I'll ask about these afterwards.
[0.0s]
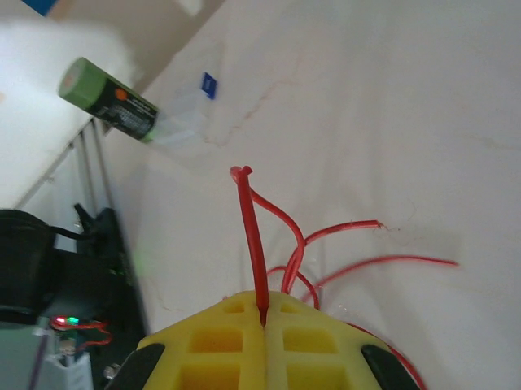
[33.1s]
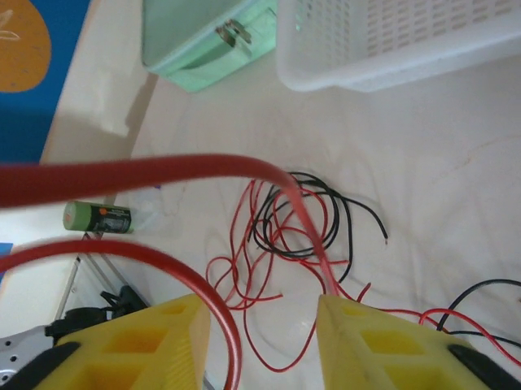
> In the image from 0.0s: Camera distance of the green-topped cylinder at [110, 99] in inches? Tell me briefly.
Somewhere near 13.6in.
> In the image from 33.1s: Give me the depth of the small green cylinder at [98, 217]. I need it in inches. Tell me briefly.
Roughly 20.8in from the viewpoint.
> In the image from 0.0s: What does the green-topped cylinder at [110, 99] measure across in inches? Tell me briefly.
Best guess: 1.9in.
